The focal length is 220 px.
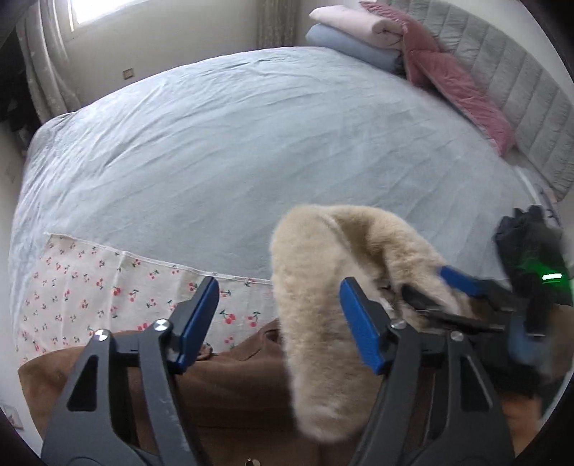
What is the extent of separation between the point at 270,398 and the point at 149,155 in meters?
0.430

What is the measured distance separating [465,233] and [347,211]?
28.3 cm

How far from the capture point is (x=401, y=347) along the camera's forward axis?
0.204 ft

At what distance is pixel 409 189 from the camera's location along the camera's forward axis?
1.154ft

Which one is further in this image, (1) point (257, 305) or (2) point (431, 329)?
(1) point (257, 305)

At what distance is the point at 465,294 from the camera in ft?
0.503

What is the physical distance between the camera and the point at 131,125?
422 millimetres

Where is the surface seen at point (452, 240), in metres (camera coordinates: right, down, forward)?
(0.294, 0.020, 0.295)

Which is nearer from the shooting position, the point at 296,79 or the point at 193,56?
the point at 296,79

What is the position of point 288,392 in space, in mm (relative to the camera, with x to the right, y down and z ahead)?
(6, 120, 130)

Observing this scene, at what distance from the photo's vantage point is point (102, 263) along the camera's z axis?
23.3 cm

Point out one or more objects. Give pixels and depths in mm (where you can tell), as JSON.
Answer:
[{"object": "pale blue bedspread", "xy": [250, 151], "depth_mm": 371}, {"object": "dark garment", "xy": [527, 233]}, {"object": "cherry-print sheet", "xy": [107, 286], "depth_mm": 217}, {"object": "brown coat", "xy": [229, 394]}, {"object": "beige fur collar", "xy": [323, 322], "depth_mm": 142}]

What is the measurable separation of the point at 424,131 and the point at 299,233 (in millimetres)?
581

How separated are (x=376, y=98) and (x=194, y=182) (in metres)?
0.629

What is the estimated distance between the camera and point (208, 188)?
318 millimetres

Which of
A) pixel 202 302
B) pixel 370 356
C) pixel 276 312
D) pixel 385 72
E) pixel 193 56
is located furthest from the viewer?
pixel 193 56

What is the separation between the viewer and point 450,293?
157 millimetres

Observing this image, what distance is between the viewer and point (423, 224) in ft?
1.013
